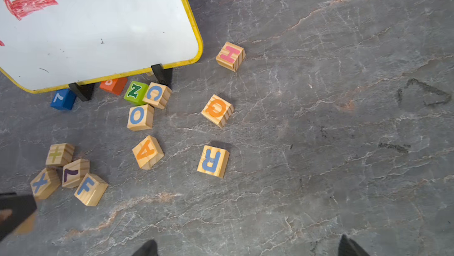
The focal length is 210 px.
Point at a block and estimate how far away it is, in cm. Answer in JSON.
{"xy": [147, 152], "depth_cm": 26.9}
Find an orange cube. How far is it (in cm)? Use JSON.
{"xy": [113, 84], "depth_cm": 32.2}
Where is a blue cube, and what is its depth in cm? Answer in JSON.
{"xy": [63, 100], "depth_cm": 33.7}
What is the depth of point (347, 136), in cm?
23.0
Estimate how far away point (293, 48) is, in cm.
28.2
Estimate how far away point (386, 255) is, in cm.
19.0
